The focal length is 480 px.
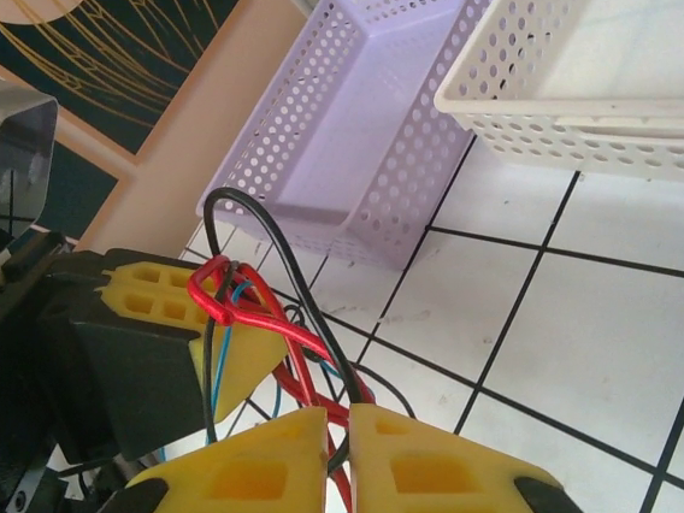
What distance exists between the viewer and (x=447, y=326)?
33.2 centimetres

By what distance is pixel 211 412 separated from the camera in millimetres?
152

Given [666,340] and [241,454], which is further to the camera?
[666,340]

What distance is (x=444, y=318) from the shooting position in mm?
337

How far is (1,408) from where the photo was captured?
0.125 m

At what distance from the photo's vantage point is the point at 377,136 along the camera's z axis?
19.55 inches

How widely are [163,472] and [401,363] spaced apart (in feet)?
0.947

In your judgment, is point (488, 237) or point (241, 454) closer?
point (241, 454)

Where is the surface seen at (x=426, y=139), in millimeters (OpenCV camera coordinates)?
(65, -90, 365)

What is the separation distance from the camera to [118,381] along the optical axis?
14.6 cm

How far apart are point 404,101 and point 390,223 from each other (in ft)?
0.645

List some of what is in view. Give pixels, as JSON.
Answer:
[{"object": "cables", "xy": [269, 320]}]

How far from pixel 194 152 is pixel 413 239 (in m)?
0.489

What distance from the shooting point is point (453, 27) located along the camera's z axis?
356mm

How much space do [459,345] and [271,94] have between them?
372 millimetres

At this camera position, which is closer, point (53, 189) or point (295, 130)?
point (295, 130)

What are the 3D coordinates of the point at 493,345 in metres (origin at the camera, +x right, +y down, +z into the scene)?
(0.096, 0.056, 0.304)

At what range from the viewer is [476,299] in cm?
32.8
